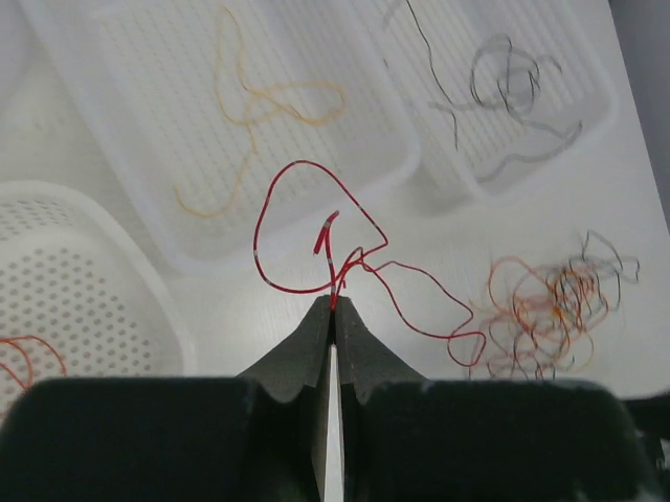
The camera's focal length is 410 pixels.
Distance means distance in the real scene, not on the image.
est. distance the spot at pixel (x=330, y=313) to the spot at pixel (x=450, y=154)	34 centimeters.
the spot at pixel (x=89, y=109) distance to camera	32 centimeters.
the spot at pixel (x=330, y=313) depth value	13 centimeters.
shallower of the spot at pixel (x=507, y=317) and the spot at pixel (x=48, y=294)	The spot at pixel (x=48, y=294).
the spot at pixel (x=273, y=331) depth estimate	45 centimeters.
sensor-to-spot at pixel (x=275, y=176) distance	46 centimeters.
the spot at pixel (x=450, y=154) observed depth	42 centimeters.
